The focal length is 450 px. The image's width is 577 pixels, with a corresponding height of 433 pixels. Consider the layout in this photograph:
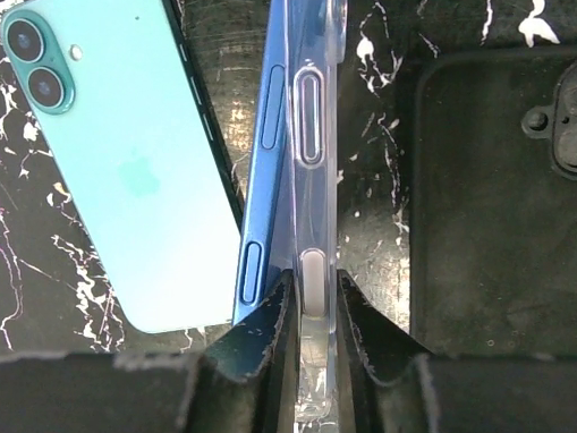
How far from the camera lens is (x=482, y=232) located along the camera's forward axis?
6.50 inches

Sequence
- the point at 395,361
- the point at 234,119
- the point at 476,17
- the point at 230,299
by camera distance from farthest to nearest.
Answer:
the point at 230,299, the point at 234,119, the point at 476,17, the point at 395,361

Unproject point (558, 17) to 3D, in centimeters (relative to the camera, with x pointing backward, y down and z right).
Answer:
(-13.9, -6.5, 8.8)

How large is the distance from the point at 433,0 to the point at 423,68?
22 mm

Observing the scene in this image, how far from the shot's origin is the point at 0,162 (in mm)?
210

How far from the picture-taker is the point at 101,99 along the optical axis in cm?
17.9

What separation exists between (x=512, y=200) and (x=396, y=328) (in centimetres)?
9.4

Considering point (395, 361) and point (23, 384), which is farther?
point (395, 361)

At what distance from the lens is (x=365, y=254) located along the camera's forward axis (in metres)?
0.183

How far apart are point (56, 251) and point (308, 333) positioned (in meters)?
0.150

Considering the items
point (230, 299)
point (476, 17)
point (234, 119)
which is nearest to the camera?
point (476, 17)

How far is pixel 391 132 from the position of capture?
0.538ft

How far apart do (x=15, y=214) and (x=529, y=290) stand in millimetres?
233

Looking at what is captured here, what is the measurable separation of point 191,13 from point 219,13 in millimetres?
11

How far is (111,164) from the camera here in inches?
7.44

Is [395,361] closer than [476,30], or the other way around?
[395,361]

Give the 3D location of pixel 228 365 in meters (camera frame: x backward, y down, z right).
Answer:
(-0.074, 0.025, -0.010)

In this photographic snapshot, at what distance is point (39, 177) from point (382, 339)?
184 mm

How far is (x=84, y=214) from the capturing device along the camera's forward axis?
20.2 centimetres

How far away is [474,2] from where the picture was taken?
143 millimetres

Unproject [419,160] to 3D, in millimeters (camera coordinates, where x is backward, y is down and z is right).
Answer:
(-162, -21, 49)

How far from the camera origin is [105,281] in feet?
0.722

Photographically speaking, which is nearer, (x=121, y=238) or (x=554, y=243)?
(x=554, y=243)
